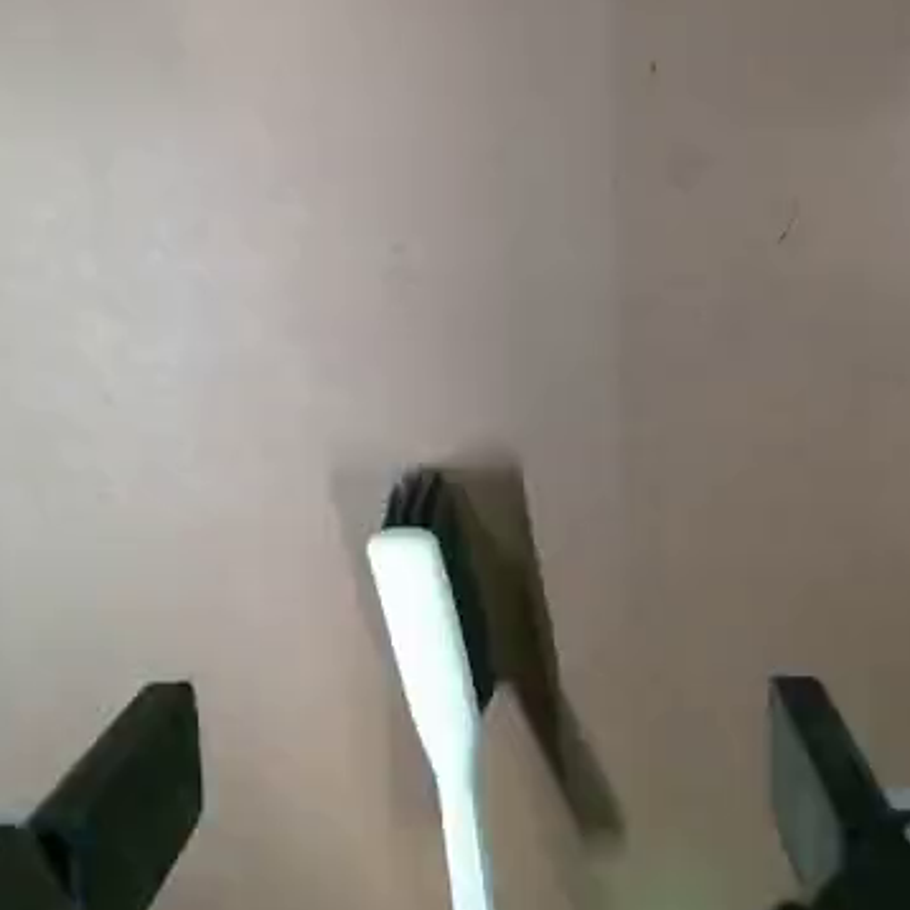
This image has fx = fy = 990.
Query: From the jaws, how far left or right is the brush seen at (423, 568)? No need to be exact.
Result: 6 cm left to line up with the brush seen at (423, 568).
Query: If the hand keeps moving straight where it points, how far until the fingertips are level with the brush seen at (423, 568)? No need to be exact.
Result: 34 cm more.
